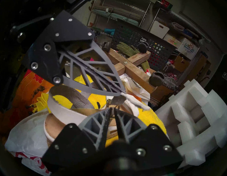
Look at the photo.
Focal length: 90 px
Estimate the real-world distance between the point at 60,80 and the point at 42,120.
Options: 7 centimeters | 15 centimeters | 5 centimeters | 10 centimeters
15 centimeters
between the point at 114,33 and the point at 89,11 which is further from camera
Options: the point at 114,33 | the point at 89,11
the point at 89,11
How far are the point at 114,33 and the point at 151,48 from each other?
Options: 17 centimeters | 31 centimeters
31 centimeters
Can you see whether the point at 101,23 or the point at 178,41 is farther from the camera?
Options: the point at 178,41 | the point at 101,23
the point at 101,23
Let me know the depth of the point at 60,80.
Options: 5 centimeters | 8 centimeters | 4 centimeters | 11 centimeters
8 centimeters
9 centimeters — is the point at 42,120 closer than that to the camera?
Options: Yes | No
No
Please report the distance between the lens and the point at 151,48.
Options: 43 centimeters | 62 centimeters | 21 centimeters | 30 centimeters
62 centimeters
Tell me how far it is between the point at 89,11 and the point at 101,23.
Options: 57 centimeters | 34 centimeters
57 centimeters
